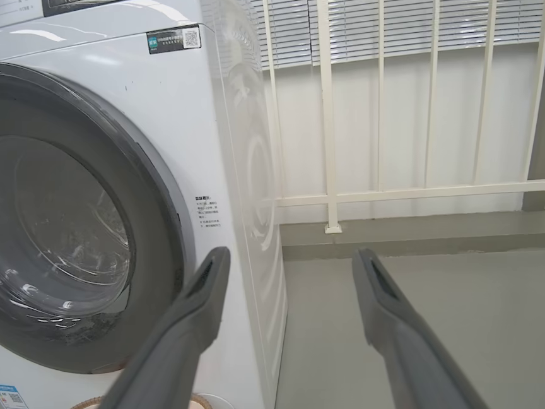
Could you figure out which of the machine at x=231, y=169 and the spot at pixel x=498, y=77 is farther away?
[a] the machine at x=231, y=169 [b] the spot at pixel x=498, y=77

b

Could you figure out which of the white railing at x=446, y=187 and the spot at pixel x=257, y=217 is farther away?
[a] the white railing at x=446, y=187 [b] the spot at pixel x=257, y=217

a

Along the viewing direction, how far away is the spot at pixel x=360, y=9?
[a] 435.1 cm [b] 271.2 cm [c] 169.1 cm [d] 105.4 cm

d

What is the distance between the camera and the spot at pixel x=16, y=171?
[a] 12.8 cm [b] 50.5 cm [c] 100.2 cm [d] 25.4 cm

b

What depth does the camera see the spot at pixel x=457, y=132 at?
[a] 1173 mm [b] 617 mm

a

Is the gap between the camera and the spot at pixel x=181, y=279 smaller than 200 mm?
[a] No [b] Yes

a

